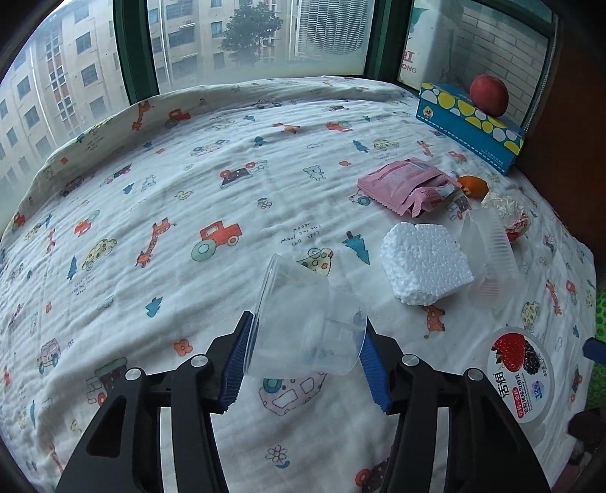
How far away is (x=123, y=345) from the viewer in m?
0.122

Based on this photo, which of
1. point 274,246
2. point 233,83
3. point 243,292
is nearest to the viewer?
point 243,292

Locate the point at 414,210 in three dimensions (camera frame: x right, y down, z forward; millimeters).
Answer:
(100, -42, 189)

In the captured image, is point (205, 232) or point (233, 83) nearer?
point (205, 232)

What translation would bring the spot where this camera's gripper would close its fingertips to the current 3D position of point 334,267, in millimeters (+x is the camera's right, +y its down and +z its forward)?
(24, -27, 39)

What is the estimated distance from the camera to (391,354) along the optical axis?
0.083 m

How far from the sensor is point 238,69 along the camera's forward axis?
0.342 metres

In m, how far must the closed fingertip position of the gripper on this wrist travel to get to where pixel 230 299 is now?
0.054

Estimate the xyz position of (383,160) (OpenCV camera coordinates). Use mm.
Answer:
(101, -121, 261)

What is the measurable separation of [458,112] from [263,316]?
458mm

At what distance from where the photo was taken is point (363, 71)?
1.658ft

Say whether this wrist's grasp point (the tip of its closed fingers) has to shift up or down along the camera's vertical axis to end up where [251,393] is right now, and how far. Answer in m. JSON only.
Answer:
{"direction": "down", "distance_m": 0.045}

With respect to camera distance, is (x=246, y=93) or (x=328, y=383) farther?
(x=246, y=93)

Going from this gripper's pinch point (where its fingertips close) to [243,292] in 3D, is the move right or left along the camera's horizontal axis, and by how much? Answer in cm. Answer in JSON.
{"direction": "left", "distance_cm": 4.0}

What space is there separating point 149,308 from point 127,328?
2.5cm

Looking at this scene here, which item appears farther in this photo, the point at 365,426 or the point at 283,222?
the point at 283,222

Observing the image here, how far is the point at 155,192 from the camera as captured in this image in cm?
21.0

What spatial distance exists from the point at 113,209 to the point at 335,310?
0.871 feet

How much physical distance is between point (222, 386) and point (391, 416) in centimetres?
10.6

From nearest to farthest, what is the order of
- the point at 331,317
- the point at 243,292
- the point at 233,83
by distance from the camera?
1. the point at 331,317
2. the point at 243,292
3. the point at 233,83

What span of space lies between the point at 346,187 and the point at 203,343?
188mm

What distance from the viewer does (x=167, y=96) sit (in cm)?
26.3

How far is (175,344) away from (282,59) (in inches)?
21.75

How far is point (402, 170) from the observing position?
8.53 inches

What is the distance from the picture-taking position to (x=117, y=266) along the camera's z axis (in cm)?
16.1

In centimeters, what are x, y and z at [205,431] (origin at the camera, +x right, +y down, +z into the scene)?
(-2.6, 4.6, 4.5)

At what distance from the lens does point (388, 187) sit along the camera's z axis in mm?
204
